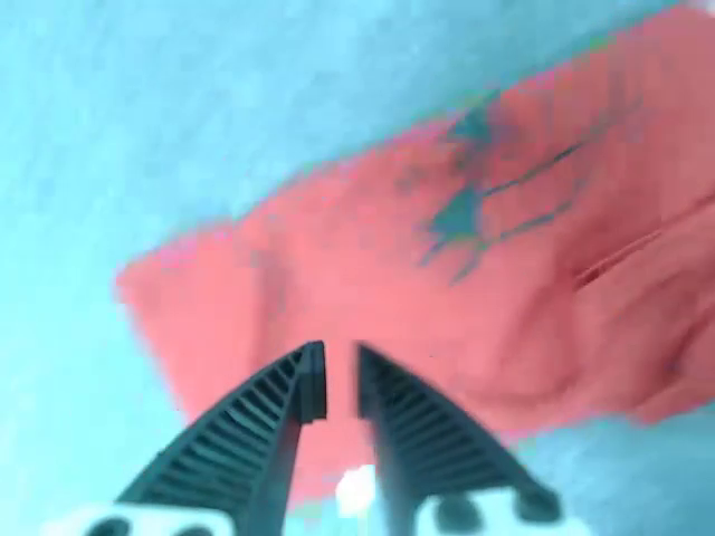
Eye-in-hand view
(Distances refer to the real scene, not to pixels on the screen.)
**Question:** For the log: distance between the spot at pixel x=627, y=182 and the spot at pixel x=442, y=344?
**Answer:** It comes to 104 mm.

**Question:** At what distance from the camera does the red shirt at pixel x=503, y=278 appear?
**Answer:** Somewhere near 225 mm.

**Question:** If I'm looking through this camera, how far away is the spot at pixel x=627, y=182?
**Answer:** I'd estimate 212 mm.

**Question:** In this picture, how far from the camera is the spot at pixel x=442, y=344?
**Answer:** That's 234 mm.

